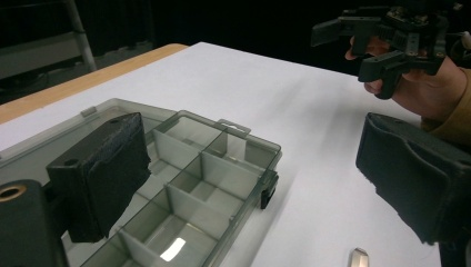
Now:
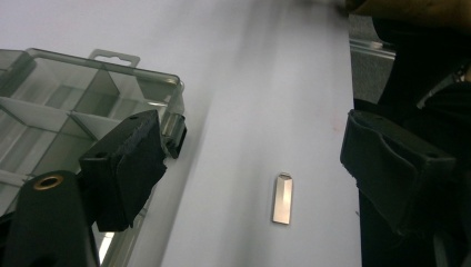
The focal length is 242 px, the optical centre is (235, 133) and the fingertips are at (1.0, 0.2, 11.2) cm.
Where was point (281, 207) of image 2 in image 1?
out of view
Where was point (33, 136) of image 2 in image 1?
[159, 167]
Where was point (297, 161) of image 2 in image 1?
[372, 241]
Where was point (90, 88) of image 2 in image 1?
[210, 145]
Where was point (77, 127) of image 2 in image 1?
[198, 165]
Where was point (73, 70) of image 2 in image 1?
[201, 129]
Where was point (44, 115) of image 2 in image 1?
[178, 150]
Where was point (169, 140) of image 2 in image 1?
[265, 189]
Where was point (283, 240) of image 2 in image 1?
out of view
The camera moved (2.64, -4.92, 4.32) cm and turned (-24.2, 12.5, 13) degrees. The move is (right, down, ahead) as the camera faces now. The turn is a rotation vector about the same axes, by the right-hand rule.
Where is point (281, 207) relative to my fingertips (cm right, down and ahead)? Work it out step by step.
Match in image 1: out of view, so can't triangulate
Estimated depth: about 17.9 cm
Right of the camera = (x - centre x) * depth / focal length = (281 - 235) * 17.9 / 242 = 3.4 cm
Down from the camera = (y - centre y) * depth / focal length = (207 - 133) * 17.9 / 242 = 5.5 cm
Offset = (right, down, depth) - fingertips = (3.4, 5.5, 17.9) - (1.0, 0.2, 11.2) = (2.4, 5.3, 6.7) cm
Would closing now pinch that exact spot? no
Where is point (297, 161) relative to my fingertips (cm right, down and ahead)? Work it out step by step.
Match in image 1: (372, 241)
Lens distortion: small
With the camera's turn undone = (372, 241) rotated by (24.2, -12.5, -13) degrees = (309, 106)
Shift in y = 106 - 161 = -55 px
Pixels from centre = 106 - 133 = -27 px
Depth = (focal length * move down - pixels from centre * move ahead) / shift = (242 * (-4.92) - (-27) * 4.32) / (-55) = (-1190.64 - (-116.64)) / (-55) = -1074 / (-55) = 19.5 cm
Right of the camera = (x - centre x) * depth / focal length = (297 - 235) * 19.5 / 242 = 5.0 cm
Down from the camera = (y - centre y) * depth / focal length = (161 - 133) * 19.5 / 242 = 2.3 cm
Offset = (right, down, depth) - fingertips = (5.0, 2.3, 19.5) - (1.0, 0.2, 11.2) = (4.0, 2.1, 8.3) cm
Would closing now pinch that exact spot? no
